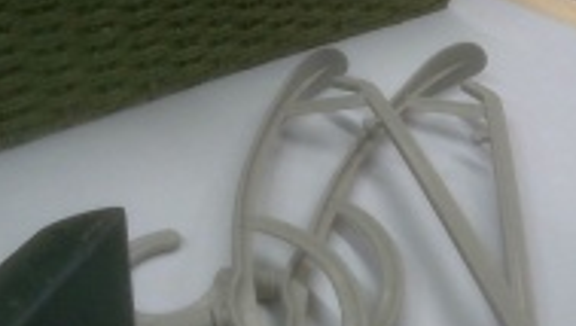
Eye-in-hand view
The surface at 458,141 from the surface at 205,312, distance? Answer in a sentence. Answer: It's about 18.7 centimetres.
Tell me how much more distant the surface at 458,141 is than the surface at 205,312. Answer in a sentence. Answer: That's about 10.9 centimetres.
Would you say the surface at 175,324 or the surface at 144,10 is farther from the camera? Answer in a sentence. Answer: I think the surface at 144,10.
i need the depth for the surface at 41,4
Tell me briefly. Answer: Approximately 35.8 centimetres.
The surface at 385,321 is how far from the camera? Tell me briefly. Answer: Roughly 26.7 centimetres from the viewpoint.
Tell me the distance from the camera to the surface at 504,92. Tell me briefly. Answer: About 42.5 centimetres.
